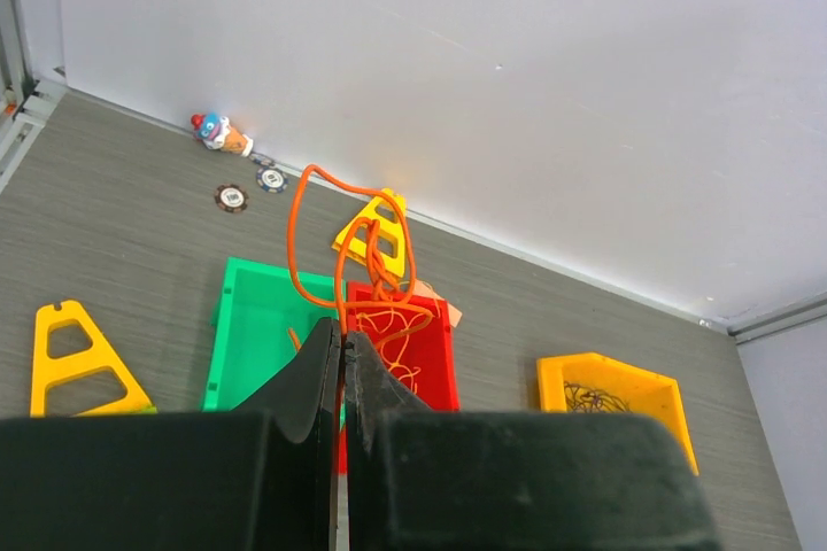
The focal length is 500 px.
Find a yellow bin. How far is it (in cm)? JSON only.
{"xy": [611, 385], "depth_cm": 63.9}
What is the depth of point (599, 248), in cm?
74.9
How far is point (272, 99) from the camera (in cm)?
57.6
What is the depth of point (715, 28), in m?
0.46
